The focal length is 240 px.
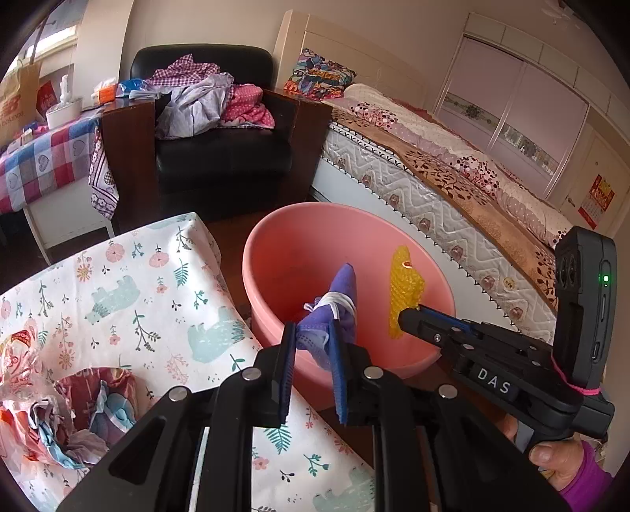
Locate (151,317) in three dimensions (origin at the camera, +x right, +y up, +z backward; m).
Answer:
(-0.144, -0.044, -0.177)

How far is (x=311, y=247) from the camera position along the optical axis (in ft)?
1.083

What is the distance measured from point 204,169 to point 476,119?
116.83 inches

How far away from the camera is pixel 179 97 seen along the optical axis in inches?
29.78

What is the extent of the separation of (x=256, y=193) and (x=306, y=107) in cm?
43.2

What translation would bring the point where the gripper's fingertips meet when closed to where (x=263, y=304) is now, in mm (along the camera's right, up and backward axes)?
(-36, 9, -40)

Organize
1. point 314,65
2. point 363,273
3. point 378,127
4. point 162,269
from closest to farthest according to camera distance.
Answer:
point 162,269, point 363,273, point 378,127, point 314,65

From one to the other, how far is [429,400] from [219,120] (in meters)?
1.041

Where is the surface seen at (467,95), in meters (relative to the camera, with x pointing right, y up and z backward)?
(1.859, 2.072, -1.900)

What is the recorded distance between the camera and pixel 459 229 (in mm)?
700

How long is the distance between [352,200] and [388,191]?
0.671 feet

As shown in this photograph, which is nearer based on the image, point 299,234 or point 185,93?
point 299,234

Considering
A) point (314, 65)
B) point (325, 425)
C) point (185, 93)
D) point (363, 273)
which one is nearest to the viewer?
point (325, 425)

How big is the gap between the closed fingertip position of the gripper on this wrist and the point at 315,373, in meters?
0.061

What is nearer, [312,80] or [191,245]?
[191,245]

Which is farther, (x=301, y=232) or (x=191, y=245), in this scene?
(x=301, y=232)

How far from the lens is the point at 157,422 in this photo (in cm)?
4.9

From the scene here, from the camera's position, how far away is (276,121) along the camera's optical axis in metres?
0.955

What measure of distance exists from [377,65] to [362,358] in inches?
84.91

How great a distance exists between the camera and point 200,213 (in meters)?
0.878

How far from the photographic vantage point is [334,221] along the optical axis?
31.3 cm

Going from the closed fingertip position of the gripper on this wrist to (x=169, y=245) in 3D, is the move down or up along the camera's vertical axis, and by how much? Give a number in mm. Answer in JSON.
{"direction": "up", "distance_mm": 59}

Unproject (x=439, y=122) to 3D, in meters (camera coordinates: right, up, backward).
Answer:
(1.050, 1.206, -1.547)

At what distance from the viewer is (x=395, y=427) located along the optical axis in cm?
5.2

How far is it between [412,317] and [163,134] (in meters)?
0.959

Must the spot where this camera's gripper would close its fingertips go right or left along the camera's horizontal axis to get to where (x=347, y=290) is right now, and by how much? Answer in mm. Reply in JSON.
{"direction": "right", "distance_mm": 24}

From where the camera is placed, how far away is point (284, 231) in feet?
0.918
